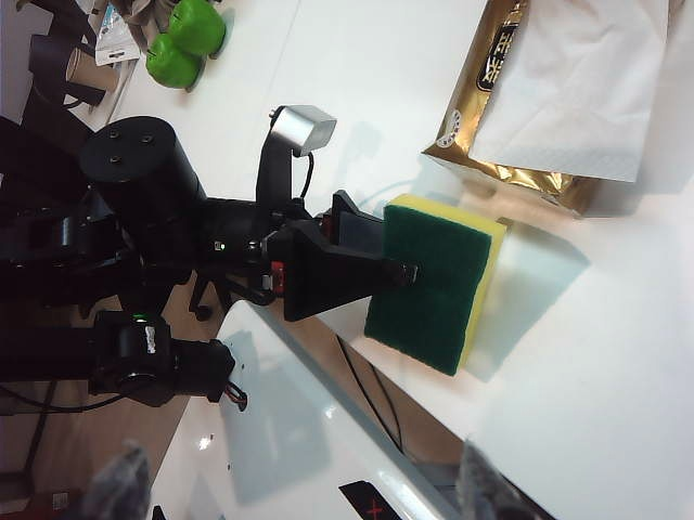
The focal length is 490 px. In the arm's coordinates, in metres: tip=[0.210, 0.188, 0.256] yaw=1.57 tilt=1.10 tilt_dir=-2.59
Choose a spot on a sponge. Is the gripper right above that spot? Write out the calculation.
Sponge: at (425, 319)
Spot straight below the gripper: (673, 437)
Gap right in the image ≈ -0.126 m
Gap up in the image ≈ 0.070 m
Image right, in the arm's axes = (cos(yaw), sin(yaw)) = (cos(1.57), sin(1.57)) = (0.001, 1.000)
Image up, in the arm's axes = (-sin(yaw), cos(yaw)) = (-1.000, 0.001)
Move = gap right * image right + gap up * image up = -0.126 * (0.001, 1.000) + 0.070 * (-1.000, 0.001) = (-0.070, -0.126) m
Target = tip + move = (0.210, 0.188) + (-0.070, -0.126) = (0.140, 0.062) m
Distance to move = sqrt((-0.070)^2 + (-0.126)^2) = 0.144 m
Lined up (within 0.02 m)? 0.144 >= 0.02, so no
